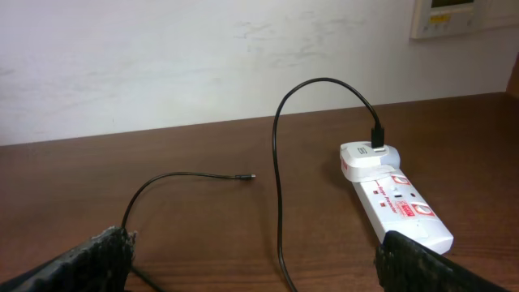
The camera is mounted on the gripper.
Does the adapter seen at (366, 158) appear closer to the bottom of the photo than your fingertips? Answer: No.
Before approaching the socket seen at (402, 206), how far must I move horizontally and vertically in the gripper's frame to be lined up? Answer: Right: 6.4 inches, down: 4.5 inches.
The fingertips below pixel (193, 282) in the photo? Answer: No.
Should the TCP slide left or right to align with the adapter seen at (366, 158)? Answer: Right.
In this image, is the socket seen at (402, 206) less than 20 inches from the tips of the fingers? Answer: Yes.
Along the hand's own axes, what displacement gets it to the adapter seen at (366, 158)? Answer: Right: 5.4 inches, down: 3.2 inches, forward: 8.8 inches.
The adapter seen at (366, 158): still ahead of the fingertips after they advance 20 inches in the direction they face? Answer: No.
